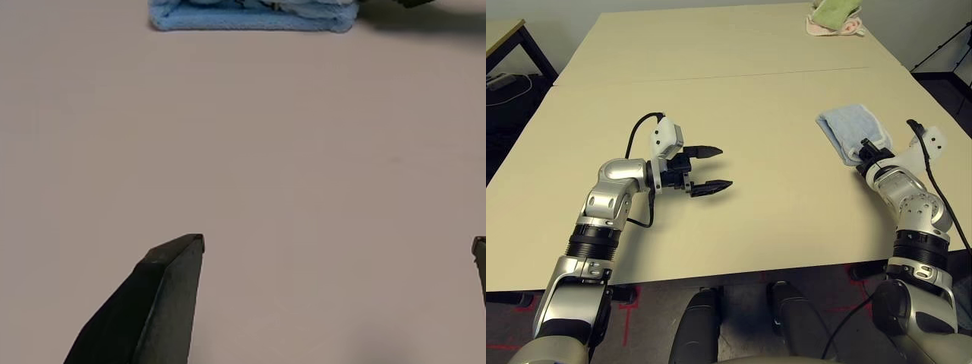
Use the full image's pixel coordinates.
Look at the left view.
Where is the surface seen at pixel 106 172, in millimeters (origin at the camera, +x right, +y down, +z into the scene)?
(-74, -5, 272)

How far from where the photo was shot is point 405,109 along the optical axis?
0.943ft

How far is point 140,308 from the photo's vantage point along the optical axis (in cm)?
8.9

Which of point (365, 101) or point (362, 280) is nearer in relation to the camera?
point (362, 280)

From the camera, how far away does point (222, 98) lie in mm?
315

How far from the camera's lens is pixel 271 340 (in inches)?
7.24

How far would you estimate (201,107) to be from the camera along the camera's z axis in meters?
0.310

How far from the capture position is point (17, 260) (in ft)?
0.757

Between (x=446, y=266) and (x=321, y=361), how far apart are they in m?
0.071

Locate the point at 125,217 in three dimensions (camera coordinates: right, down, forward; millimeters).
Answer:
(-57, 18, 244)

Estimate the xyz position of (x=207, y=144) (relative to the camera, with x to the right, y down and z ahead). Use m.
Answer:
(-0.019, -0.022, 0.281)

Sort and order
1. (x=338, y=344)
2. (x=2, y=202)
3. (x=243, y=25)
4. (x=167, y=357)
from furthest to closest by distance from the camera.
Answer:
(x=243, y=25) → (x=2, y=202) → (x=338, y=344) → (x=167, y=357)

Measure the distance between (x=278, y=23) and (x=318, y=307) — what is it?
10.08 inches

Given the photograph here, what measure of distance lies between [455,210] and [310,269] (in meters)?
0.079

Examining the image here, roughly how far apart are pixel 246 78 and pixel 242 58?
0.030 metres

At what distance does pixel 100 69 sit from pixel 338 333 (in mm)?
267

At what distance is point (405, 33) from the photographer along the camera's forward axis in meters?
0.361

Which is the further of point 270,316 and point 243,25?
point 243,25

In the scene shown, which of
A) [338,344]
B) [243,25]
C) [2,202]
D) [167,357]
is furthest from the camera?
[243,25]

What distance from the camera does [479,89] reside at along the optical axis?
11.68 inches

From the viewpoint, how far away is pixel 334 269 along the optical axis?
0.674 feet

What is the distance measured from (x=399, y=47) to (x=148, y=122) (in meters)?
0.189

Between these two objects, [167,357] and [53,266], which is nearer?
[167,357]
